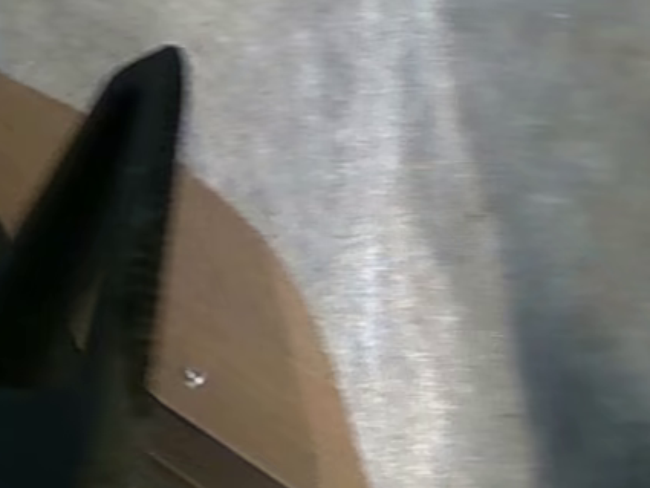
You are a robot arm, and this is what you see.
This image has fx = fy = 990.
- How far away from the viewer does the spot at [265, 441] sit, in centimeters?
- 65 cm or so.
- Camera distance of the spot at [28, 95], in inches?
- Depth: 15 in.
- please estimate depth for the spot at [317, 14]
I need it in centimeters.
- Its depth is about 19 cm.
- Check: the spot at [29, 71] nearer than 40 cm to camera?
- yes
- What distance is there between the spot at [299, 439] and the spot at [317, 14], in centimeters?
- The distance is about 47 cm.
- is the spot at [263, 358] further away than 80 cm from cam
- no
